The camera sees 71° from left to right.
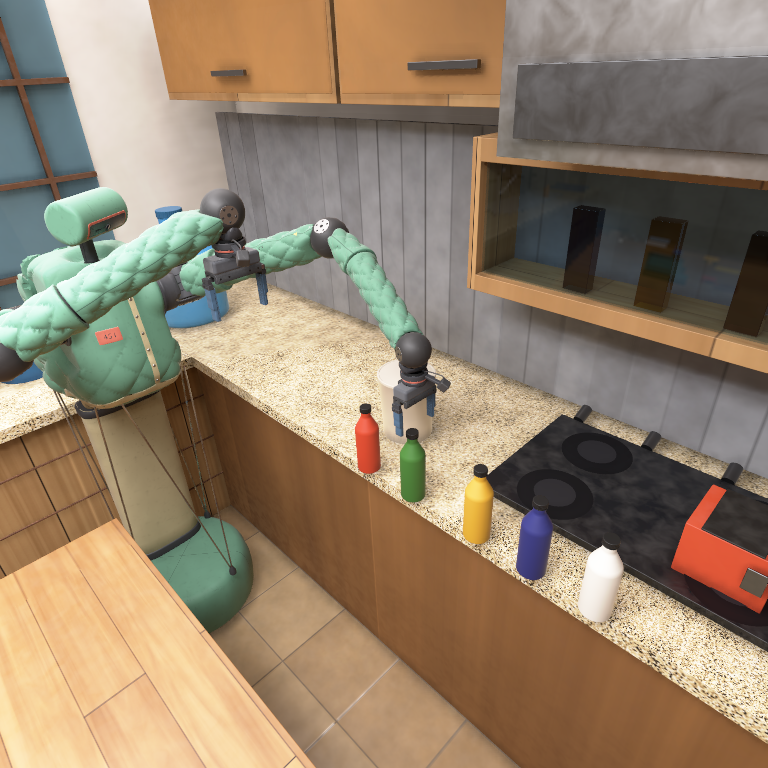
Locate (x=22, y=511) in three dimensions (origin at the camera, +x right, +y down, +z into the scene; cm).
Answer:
(-139.7, 49.3, 208.3)

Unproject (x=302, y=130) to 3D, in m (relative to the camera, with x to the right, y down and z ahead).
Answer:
(-0.349, -1.084, 2.306)

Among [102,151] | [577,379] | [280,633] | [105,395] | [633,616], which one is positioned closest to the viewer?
[633,616]

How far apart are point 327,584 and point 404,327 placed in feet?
4.709

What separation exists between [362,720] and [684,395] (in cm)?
151.3

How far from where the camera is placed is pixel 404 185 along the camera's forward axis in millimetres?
2018

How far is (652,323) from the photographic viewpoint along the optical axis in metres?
1.305

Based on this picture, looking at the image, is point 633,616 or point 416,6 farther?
point 416,6

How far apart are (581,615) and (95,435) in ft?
5.439

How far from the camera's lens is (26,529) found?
211.8cm

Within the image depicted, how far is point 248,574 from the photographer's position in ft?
7.528

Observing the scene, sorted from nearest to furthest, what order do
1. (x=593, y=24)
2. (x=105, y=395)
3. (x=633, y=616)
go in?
(x=593, y=24)
(x=633, y=616)
(x=105, y=395)

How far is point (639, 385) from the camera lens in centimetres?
165.7

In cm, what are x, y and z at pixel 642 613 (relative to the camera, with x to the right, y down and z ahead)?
(56.3, 50.0, 117.5)

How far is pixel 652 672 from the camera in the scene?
1164 millimetres

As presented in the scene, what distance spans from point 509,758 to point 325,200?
2.224 meters

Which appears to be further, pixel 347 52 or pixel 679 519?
pixel 347 52

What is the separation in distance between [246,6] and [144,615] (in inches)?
78.74

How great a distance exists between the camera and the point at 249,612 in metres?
2.266

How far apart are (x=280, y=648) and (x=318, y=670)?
0.185 meters

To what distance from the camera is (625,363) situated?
5.451ft

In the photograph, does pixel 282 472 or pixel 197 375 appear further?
pixel 197 375

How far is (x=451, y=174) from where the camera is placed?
1.849 m
